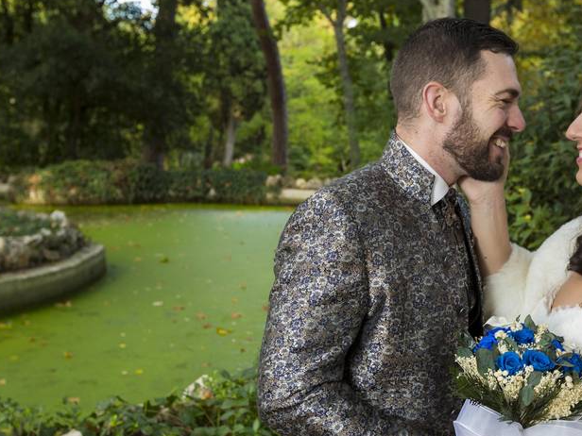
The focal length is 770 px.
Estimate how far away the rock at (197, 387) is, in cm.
399.6
